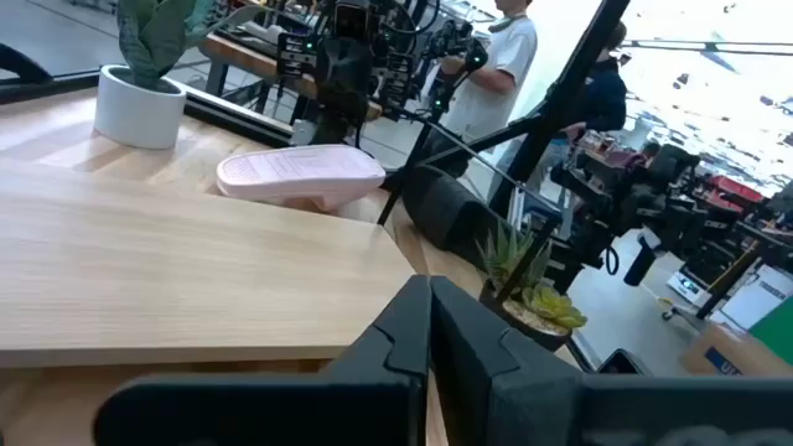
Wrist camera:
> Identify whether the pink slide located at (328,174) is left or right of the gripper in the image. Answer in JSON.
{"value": "left"}
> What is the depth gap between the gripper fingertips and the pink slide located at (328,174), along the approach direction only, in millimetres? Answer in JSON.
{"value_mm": 432}
